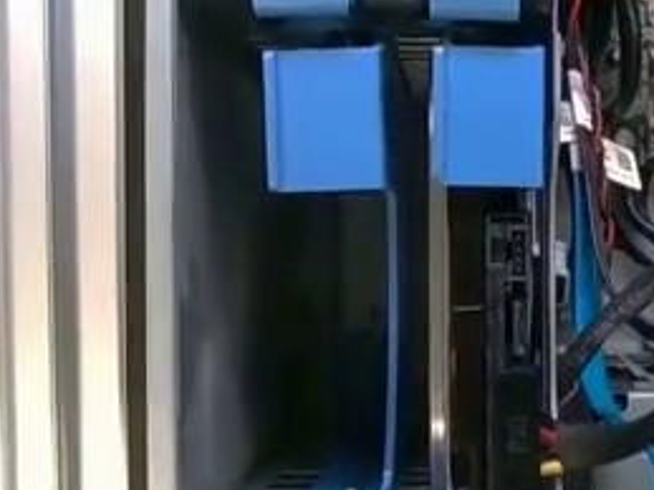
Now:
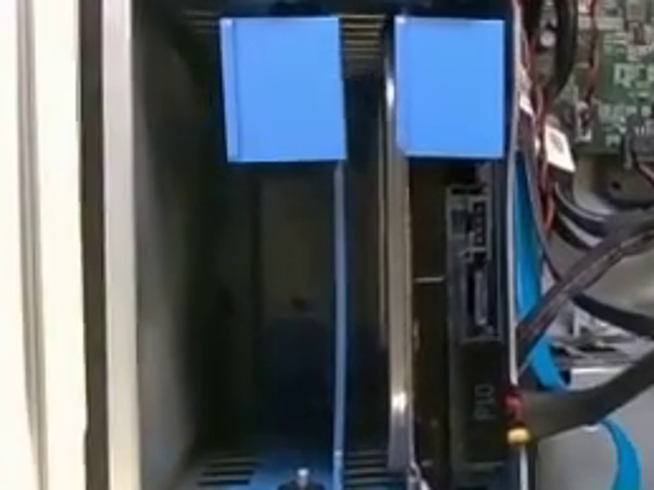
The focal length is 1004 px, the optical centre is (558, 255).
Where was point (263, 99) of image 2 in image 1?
[305, 130]
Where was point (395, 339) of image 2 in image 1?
[434, 366]
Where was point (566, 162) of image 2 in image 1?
[633, 180]
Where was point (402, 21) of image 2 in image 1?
[441, 51]
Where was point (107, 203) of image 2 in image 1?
[148, 233]
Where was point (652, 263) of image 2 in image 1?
out of view
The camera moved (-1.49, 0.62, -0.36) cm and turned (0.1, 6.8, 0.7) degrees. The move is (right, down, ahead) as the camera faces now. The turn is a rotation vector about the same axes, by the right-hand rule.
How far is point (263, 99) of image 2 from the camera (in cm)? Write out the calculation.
In image 1: (305, 130)
Lens distortion: small
With the camera's turn undone = (305, 130) rotated by (-0.1, -6.8, -0.7) degrees = (172, 131)
Parallax in x = 172 - 263 = -91 px
Pixels from centre = 172 - 558 = -386 px
Depth = (focal length * move right - pixels from centre * move ahead) / parallax = (1004 * (-1.49) - (-386) * (-0.36)) / (-91) = (-1495.96 - 138.96) / (-91) = -1634.92 / (-91) = 18.0 cm
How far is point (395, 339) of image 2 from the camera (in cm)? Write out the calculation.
In image 1: (434, 366)
Lens distortion: small
With the camera's turn undone = (434, 366) rotated by (-0.1, -6.8, -0.7) degrees = (312, 373)
Parallax in x = 312 - 395 = -83 px
Pixels from centre = 312 - 558 = -246 px
Depth = (focal length * move right - pixels from centre * move ahead) / parallax = (1004 * (-1.49) - (-246) * (-0.36)) / (-83) = (-1495.96 - 88.56) / (-83) = -1584.52 / (-83) = 19.1 cm
